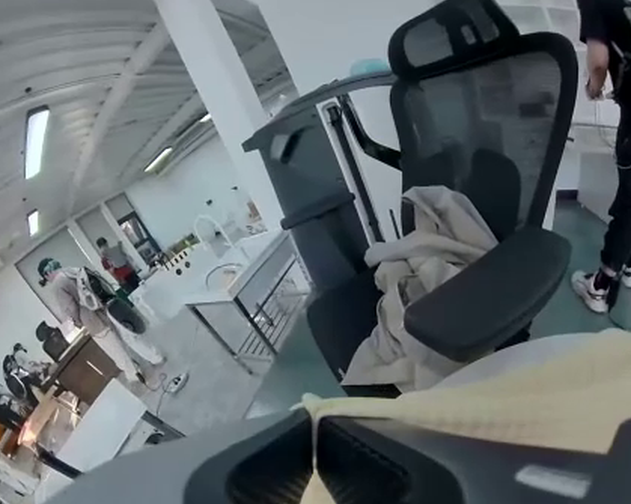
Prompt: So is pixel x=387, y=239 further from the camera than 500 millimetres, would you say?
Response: yes

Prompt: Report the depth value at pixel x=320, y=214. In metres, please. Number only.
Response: 0.70

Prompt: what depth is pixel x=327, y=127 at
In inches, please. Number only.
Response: 30

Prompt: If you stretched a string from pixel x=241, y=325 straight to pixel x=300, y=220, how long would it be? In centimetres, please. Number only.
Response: 163

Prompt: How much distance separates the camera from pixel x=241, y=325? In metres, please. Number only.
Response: 1.96

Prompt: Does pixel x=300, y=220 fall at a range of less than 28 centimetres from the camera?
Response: no

